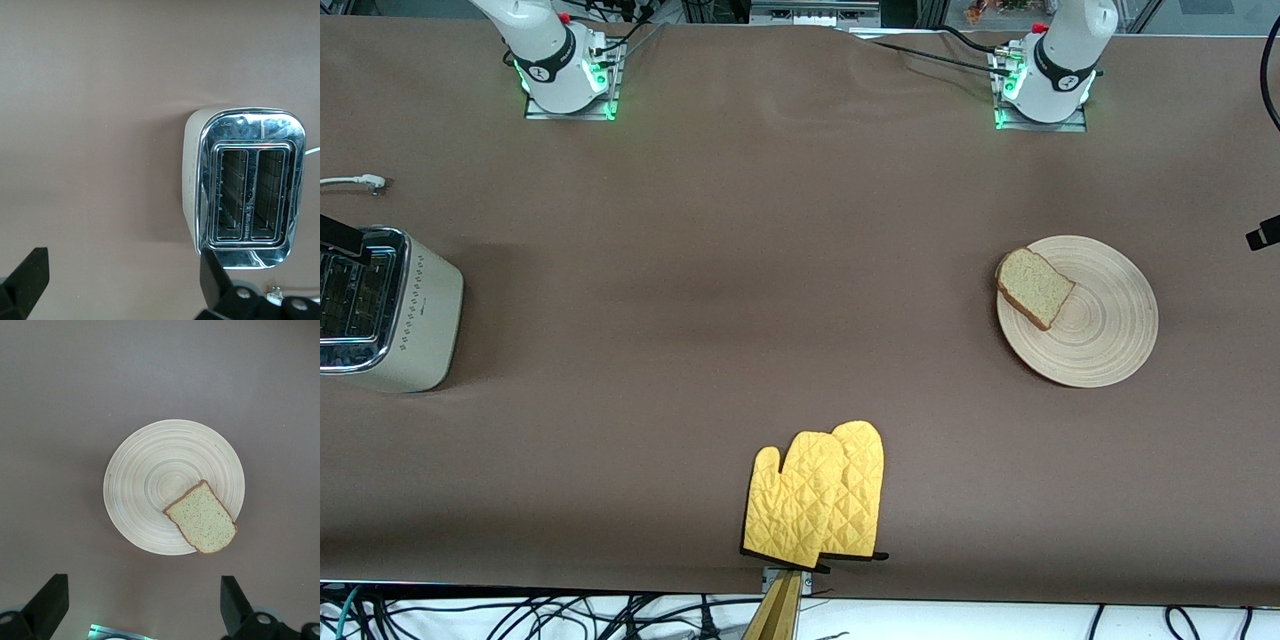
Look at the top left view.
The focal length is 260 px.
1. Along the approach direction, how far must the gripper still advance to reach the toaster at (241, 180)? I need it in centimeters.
Approx. 21.9 cm.
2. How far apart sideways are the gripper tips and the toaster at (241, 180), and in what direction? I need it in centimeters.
Estimate: 15.8 cm to the right.
